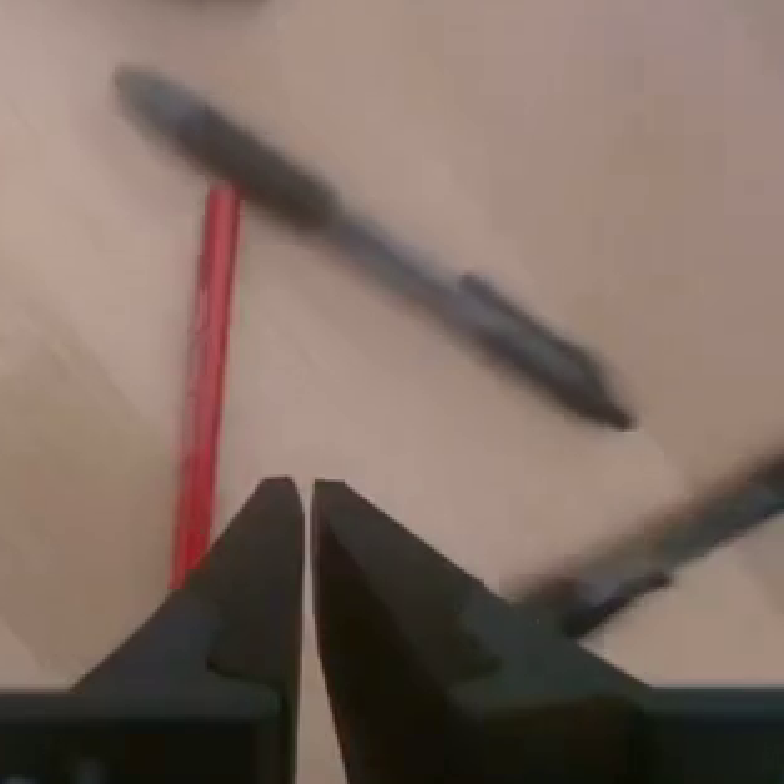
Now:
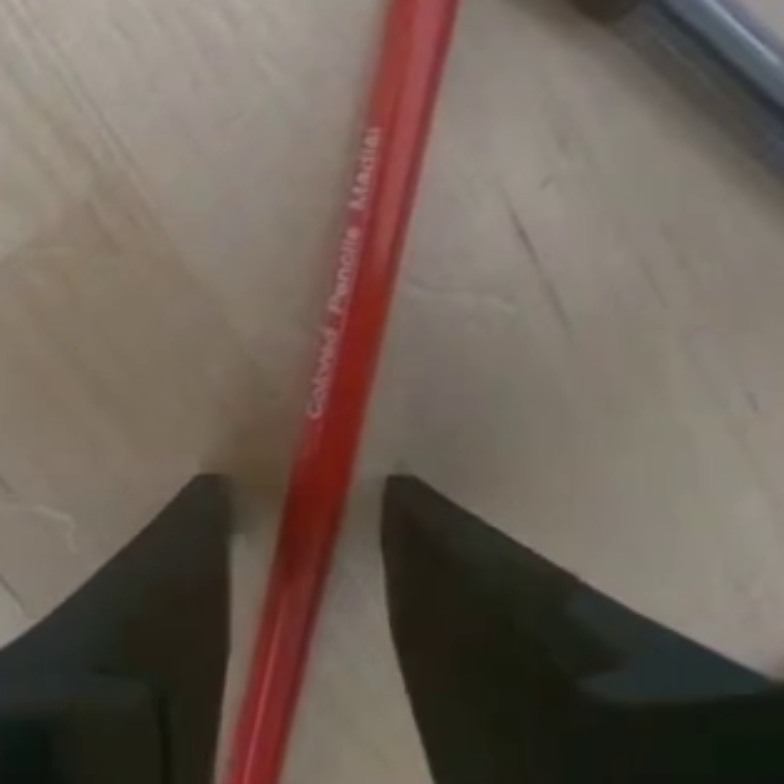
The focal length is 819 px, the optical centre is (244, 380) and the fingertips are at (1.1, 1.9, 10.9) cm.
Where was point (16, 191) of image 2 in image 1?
[3, 340]
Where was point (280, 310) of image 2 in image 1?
[160, 399]
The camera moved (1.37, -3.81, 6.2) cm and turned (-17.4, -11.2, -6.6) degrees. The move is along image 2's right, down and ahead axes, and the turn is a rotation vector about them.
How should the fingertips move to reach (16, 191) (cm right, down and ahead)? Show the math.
Same point in image 1: (3, 340)
Lens distortion: small
Corrected for the turn = (3, 340) rotated by (17.4, 11.2, 6.6) degrees = (181, 65)
Parallax in x = 181 − 16 = 165 px
Pixels from centre = 181 − 244 = -63 px
Depth = (focal length × move right − pixels from centre × move ahead) / parallax = (819 × 1.37 − (-63) × 6.2) / 165 = (1122.03 − (-390.6)) / 165 = 1512.63 / 165 = 9.2 cm
Right of the camera = (x − centre x) × depth / focal length = (16 − 244) × 9.2 / 819 = -2.6 cm
Down from the camera = (y − centre y) × depth / focal length = (191 − 380) × 9.2 / 819 = -2.1 cm
From the fingertips = (right, down, depth) − fingertips = (-2.6, -2.1, 9.2) − (1.1, 1.9, 10.9) = (-3.7, -4.0, -1.7) cm
Between the fingers? no
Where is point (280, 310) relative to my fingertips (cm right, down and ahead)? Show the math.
Same point in image 1: (160, 399)
Lens distortion: small
Corrected for the turn = (160, 399) rotated by (17.4, 11.2, 6.6) degrees = (335, 143)
Parallax in y = 143 − 310 = -167 px
Pixels from centre = 143 − 380 = -237 px
Depth = (focal length × move down − pixels from centre × move ahead) / parallax = (819 × (-3.81) − (-237) × 6.2) / (-167) = (-3120.39 − (-1469.4)) / (-167) = -1650.99 / (-167) = 9.9 cm
Right of the camera = (x − centre x) × depth / focal length = (280 − 244) × 9.9 / 819 = 0.4 cm
Down from the camera = (y − centre y) × depth / focal length = (310 − 380) × 9.9 / 819 = -0.8 cm
From the fingertips = (right, down, depth) − fingertips = (0.4, -0.8, 9.9) − (1.1, 1.9, 10.9) = (-0.7, -2.7, -1.0) cm
Between the fingers? no
